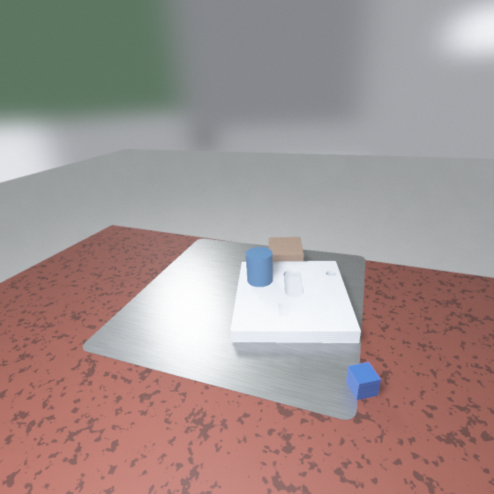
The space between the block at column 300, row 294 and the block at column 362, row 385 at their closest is 0.06 metres.
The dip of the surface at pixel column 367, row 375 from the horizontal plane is 0°.
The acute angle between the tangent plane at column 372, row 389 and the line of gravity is 0°.
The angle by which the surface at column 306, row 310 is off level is 0°.
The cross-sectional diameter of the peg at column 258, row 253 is 0.04 metres.
